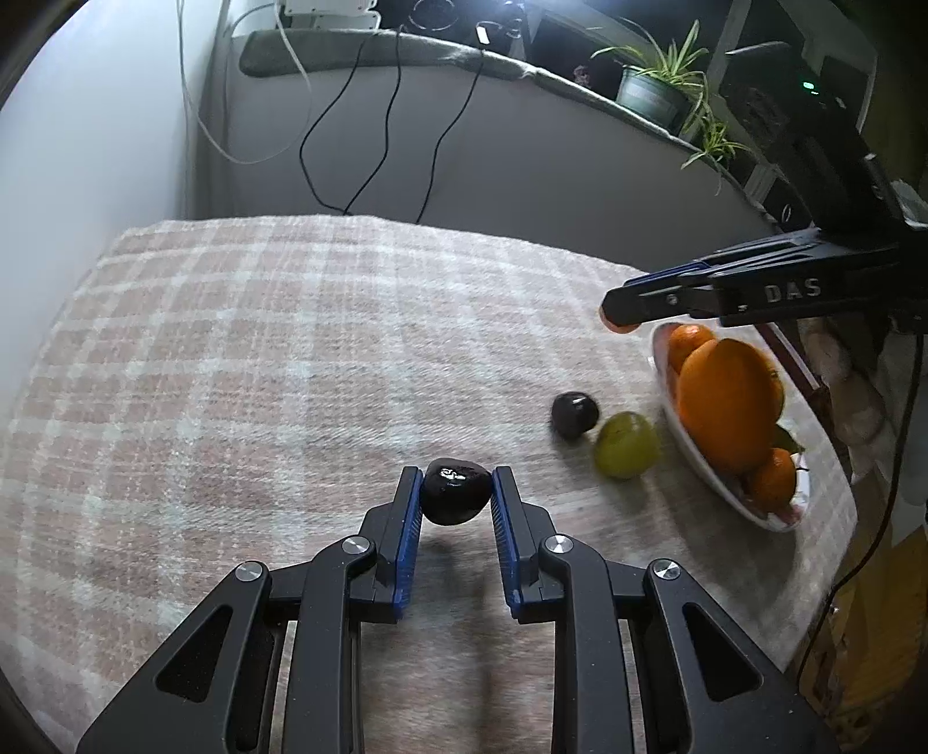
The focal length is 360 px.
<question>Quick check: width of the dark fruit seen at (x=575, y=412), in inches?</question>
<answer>1.0 in.</answer>
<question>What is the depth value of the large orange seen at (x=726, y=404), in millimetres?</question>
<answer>144 mm.</answer>
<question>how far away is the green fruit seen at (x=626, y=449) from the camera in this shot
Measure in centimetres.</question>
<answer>15.6 cm.</answer>
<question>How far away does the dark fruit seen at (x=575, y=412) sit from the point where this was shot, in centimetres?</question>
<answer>17.0 cm.</answer>
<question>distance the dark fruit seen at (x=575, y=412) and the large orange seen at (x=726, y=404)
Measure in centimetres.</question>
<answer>8.3 cm.</answer>
